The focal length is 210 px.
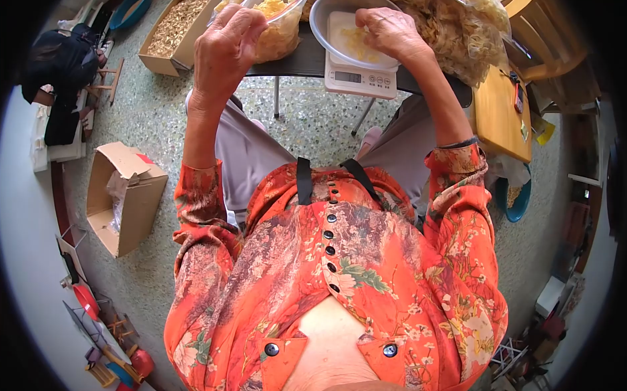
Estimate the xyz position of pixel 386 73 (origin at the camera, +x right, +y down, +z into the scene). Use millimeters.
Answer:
(139, -229, 317)

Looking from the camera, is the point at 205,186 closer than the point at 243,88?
Yes

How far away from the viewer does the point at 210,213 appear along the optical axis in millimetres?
304

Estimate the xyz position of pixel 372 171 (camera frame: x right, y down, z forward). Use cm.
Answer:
(13.5, -5.4, 45.4)

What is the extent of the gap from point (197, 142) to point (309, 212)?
18.2cm

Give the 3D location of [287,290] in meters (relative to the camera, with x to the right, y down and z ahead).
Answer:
(-0.027, 0.100, 0.197)

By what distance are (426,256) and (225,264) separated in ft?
0.93

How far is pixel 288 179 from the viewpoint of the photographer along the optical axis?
451 mm

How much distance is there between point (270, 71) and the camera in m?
0.33

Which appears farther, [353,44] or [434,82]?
[353,44]

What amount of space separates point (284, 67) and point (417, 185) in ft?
1.26

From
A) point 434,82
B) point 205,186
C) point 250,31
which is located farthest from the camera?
point 205,186

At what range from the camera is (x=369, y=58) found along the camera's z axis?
0.29 metres

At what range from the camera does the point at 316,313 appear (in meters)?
0.16

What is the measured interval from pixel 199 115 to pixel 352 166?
36.0 centimetres

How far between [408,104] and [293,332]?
54.1 centimetres

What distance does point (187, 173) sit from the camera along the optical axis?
24.8cm

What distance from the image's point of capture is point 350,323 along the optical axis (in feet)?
0.48

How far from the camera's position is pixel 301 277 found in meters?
0.21

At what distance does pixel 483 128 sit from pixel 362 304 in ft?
2.07

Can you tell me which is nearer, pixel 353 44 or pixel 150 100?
pixel 353 44

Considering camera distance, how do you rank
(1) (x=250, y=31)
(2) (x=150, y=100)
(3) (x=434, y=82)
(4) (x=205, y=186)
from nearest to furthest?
(1) (x=250, y=31), (3) (x=434, y=82), (4) (x=205, y=186), (2) (x=150, y=100)

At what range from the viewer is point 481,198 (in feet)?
0.68
